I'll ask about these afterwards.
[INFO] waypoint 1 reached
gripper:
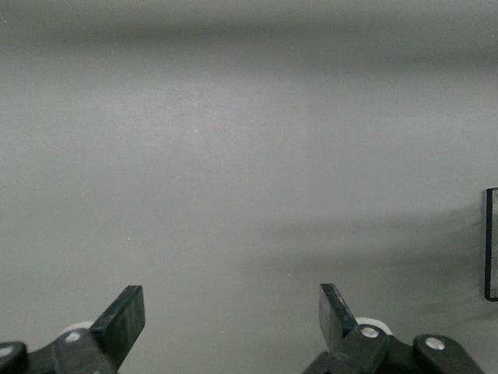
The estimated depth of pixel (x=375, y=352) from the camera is 9.5 cm.
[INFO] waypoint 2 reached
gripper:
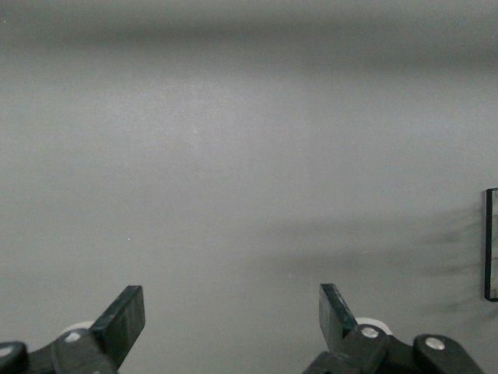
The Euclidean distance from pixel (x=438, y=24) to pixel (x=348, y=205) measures 36.7 cm.
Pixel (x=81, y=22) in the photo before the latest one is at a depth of 55.1 cm.
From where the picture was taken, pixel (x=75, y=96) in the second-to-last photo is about 56.6 cm away.
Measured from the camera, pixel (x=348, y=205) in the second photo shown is 58.3 cm away.
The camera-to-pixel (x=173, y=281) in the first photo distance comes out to 60.3 cm.
